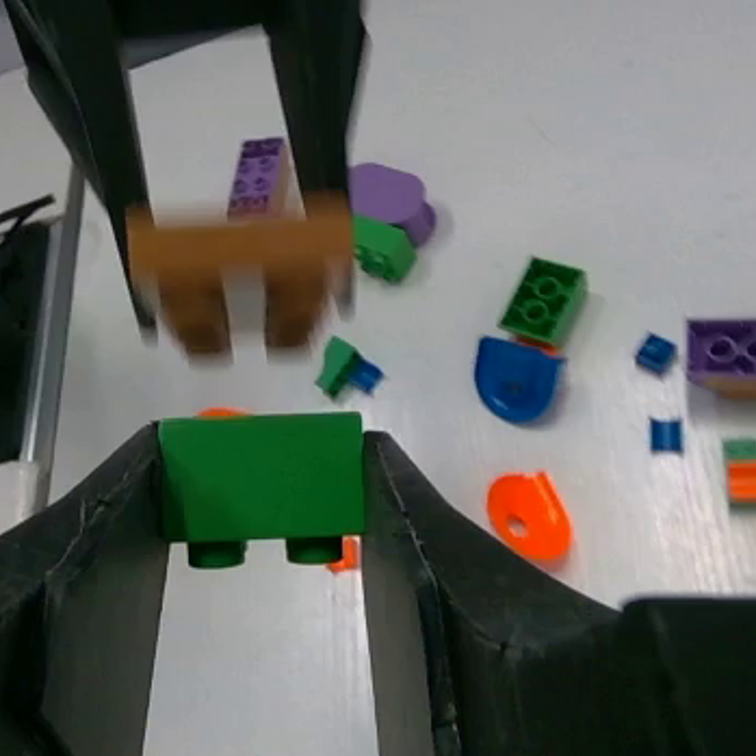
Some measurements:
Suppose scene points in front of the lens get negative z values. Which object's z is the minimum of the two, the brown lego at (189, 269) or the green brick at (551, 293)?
the green brick
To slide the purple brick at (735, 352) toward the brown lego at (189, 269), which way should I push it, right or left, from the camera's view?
left
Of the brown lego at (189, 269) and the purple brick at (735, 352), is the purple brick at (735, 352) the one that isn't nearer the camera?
yes
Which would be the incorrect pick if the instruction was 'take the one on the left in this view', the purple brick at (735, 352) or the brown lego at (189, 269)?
the purple brick
